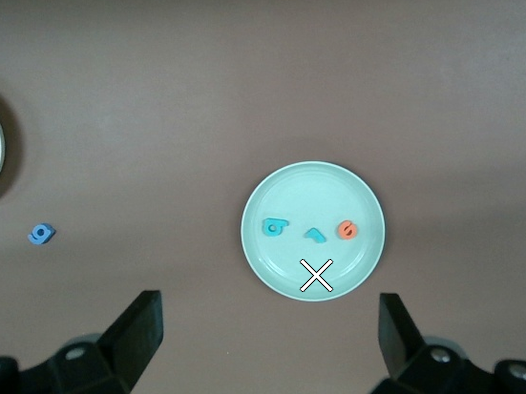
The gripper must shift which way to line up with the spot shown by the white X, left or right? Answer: right
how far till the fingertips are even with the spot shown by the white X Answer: 36.0cm
